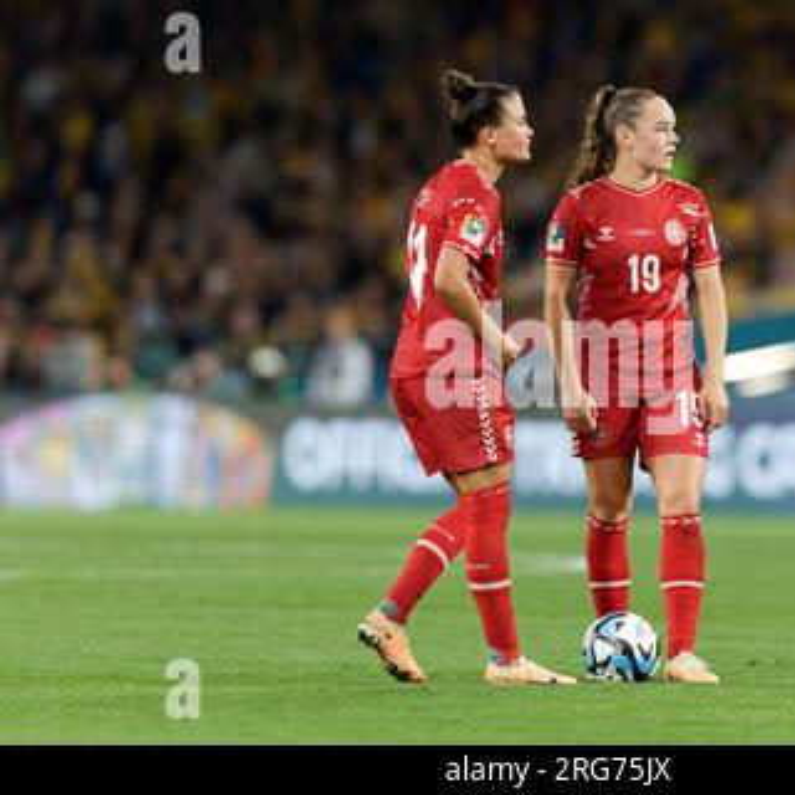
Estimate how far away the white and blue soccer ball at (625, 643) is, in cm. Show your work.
Opposite edges: (581, 647), (660, 647)
Actual size ≈ 32.7 cm
Size in the image = 660 − 581 = 79 px
Focal length ≈ 2810 px
Distance from the camera = focal length × actual size / size in the image = 2810 × 32.7 / 79 = 1163.1 cm
